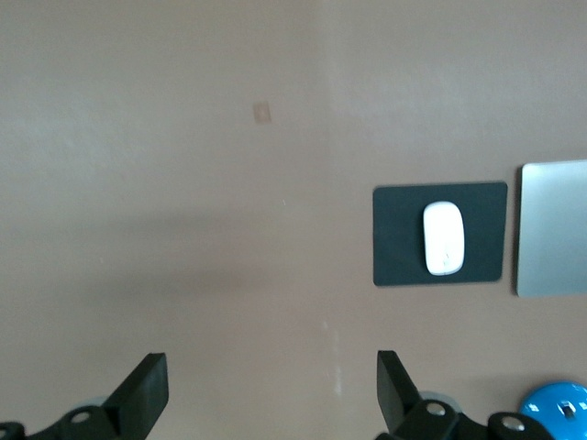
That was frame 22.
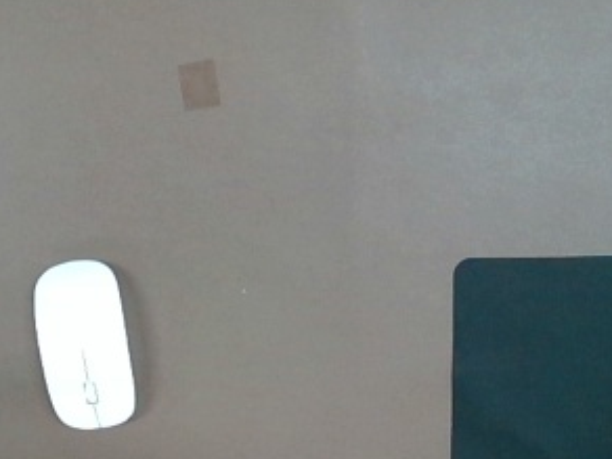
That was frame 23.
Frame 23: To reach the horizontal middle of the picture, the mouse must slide right.
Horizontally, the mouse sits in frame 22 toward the right.
